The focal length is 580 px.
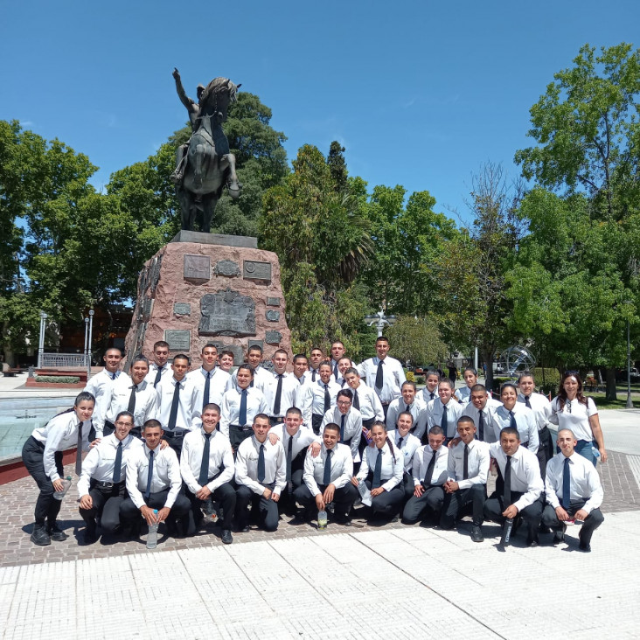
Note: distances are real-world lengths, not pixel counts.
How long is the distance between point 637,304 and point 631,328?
0.89m

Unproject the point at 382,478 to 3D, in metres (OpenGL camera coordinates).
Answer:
(0.64, -1.61, -5.87)

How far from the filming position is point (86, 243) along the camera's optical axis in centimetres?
3167

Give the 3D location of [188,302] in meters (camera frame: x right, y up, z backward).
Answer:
(-2.11, 0.29, -9.23)

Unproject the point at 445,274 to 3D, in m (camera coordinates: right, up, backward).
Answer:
(4.85, 1.74, -22.31)

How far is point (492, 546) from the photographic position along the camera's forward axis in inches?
198

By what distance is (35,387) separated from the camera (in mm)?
23391

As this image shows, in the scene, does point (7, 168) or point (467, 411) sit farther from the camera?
point (7, 168)

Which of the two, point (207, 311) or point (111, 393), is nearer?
point (111, 393)

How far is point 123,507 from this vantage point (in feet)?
16.0

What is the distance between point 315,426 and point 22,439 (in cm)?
510

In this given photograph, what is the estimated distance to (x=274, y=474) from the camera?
5.58 metres

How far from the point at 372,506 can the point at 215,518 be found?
5.10 feet

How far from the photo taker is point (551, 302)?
18.6 m

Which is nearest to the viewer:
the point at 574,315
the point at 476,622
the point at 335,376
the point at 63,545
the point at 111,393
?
the point at 476,622

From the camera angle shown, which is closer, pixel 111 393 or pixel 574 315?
pixel 111 393

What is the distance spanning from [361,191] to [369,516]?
3571cm

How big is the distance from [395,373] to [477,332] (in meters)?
15.7

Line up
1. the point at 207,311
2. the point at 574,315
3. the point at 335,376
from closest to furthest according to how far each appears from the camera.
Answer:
1. the point at 335,376
2. the point at 207,311
3. the point at 574,315

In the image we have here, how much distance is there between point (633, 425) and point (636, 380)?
123 ft

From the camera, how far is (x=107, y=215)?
101 feet

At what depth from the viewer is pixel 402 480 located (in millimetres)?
5887

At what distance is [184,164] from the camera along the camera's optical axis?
392 inches
